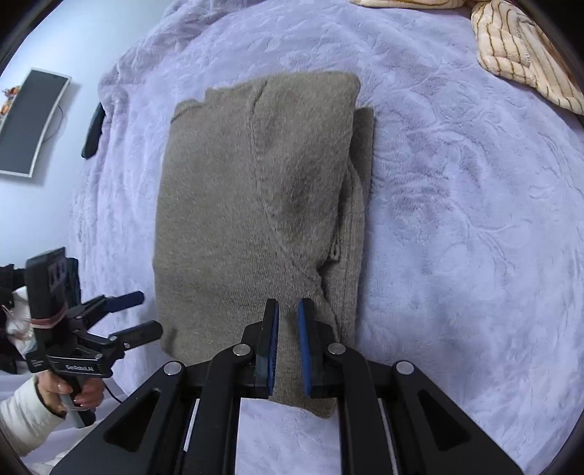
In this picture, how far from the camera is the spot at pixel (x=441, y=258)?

133 millimetres

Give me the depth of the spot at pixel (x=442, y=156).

132 millimetres

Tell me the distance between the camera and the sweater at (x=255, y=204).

145 millimetres

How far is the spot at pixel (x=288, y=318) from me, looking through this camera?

146 millimetres

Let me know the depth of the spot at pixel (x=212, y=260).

171 millimetres

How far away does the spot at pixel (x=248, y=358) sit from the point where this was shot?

78 millimetres

